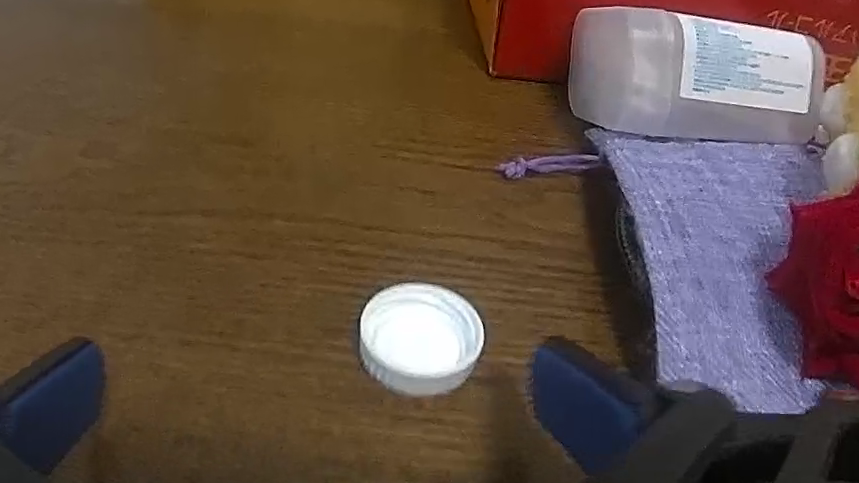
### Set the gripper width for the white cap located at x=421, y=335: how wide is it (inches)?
1.2 in.

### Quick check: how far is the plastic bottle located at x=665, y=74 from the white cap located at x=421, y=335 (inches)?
4.7 in.

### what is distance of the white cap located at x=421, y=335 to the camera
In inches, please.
6.8 in.

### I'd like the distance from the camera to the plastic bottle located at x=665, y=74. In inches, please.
8.6 in.

